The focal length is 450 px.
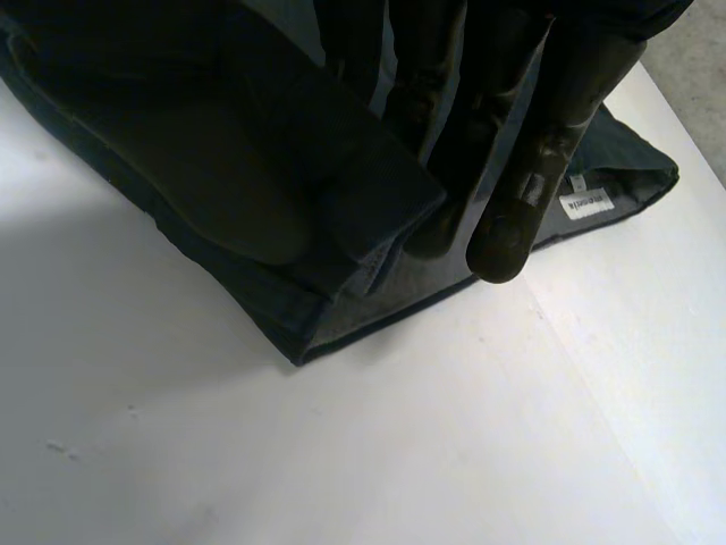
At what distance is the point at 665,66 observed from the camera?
59.4 cm

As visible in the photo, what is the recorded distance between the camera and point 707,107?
576mm

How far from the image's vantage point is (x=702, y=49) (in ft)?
1.85

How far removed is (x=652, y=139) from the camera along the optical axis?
1.731ft

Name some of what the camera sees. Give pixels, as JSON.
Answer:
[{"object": "label", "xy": [585, 202]}]
